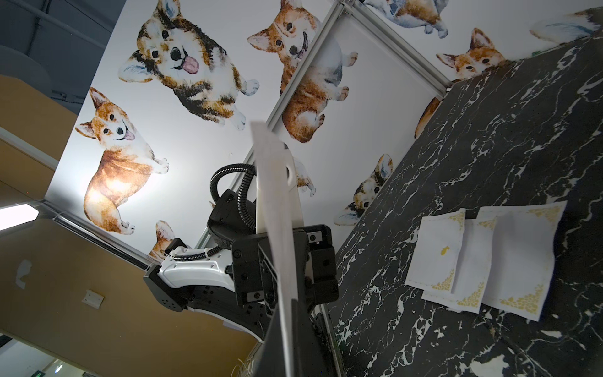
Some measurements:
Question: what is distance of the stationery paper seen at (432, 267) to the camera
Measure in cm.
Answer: About 37.3 centimeters

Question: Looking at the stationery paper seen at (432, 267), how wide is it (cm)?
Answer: About 8.0 centimeters

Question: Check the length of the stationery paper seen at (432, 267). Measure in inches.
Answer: About 5.5 inches

